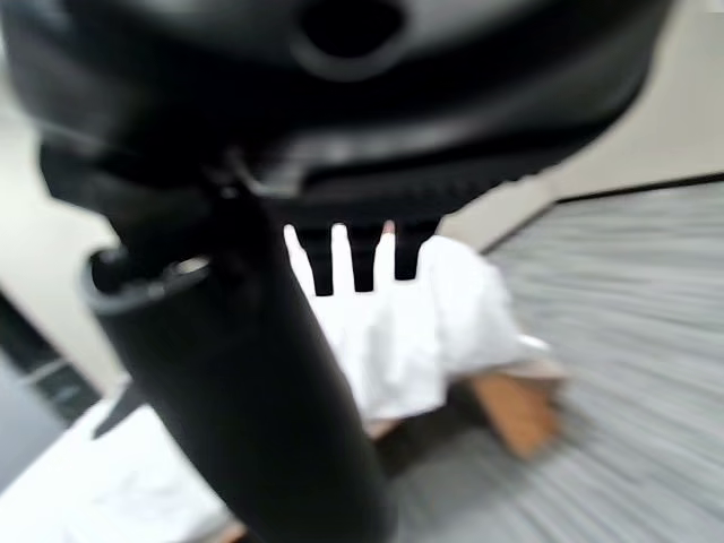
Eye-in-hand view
[request] Is pixel (x=434, y=318) more in the foreground than pixel (x=148, y=373)? (Y/N)
[reply] N
[request] Can you tell if pixel (x=367, y=196) is closer to the camera than pixel (x=61, y=502)? (Y/N)
[reply] Y
[request] what's the real distance pixel (x=148, y=373) to pixel (x=434, y=318)
(in cm)
[reply] Just about 67.3 cm.
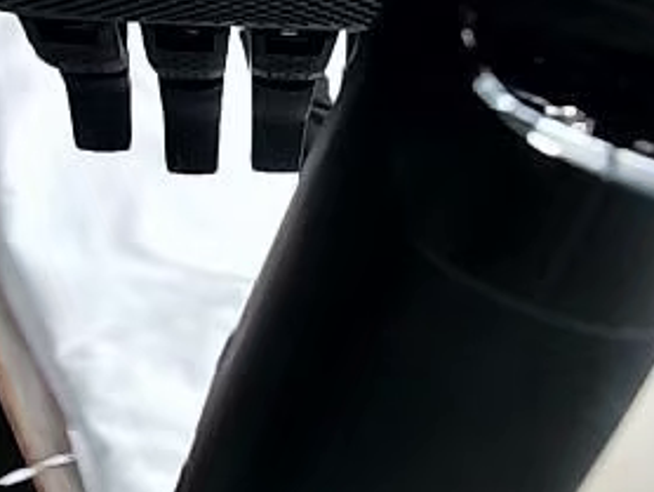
[request] Is pixel (x=504, y=422) more in the foreground than pixel (x=168, y=253)? (Y/N)
[reply] Y
[request] Can you tell if pixel (x=125, y=387) is closer to the camera than pixel (x=572, y=210)? (Y/N)
[reply] N
[request] what's the real distance pixel (x=168, y=253) to pixel (x=125, y=387)
(in cm)
[reply] Just about 12.4 cm.
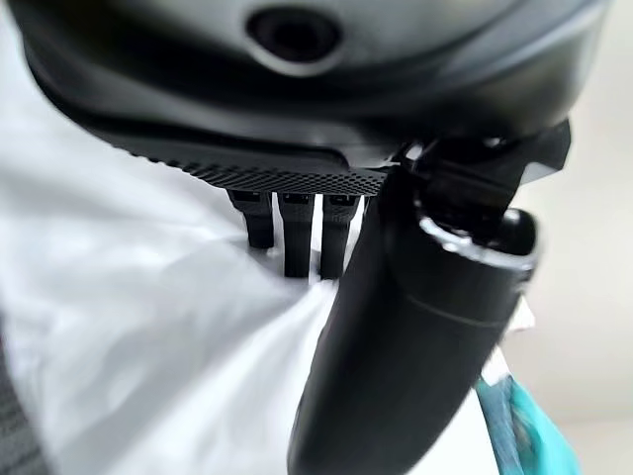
[request] Is pixel (x=239, y=258) more in the foreground than pixel (x=330, y=379)? (Y/N)
[reply] N
[request] Can you tell if pixel (x=502, y=299) is closer to the camera than pixel (x=202, y=418)? (Y/N)
[reply] Y
[request] what's the real distance pixel (x=502, y=299) to pixel (x=118, y=372)
(in cm)
[reply] Just about 17.4 cm.
